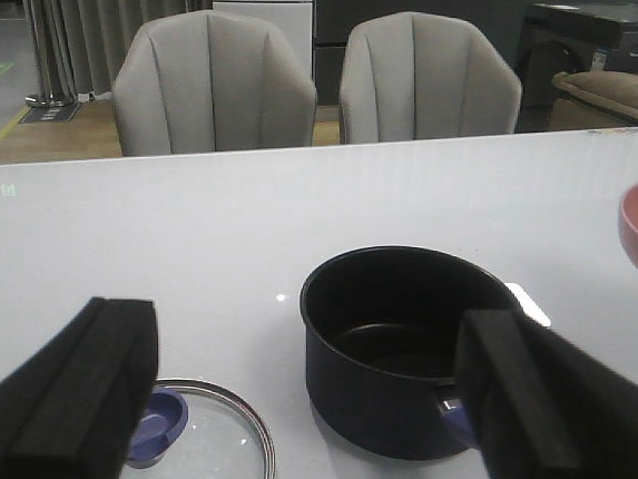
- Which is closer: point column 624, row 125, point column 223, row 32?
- That's point column 223, row 32.
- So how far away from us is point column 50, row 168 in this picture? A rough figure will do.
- Depth: 848 mm.
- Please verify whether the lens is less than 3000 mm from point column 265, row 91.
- yes
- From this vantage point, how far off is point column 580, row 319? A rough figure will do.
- That's 551 mm.
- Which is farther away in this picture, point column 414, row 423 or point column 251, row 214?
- Point column 251, row 214 is more distant.
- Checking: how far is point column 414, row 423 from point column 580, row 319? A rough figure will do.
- They're about 266 mm apart.
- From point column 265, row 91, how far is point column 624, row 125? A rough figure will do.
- roughly 1089 mm
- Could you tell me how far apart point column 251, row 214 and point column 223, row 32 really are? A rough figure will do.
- Approximately 780 mm.
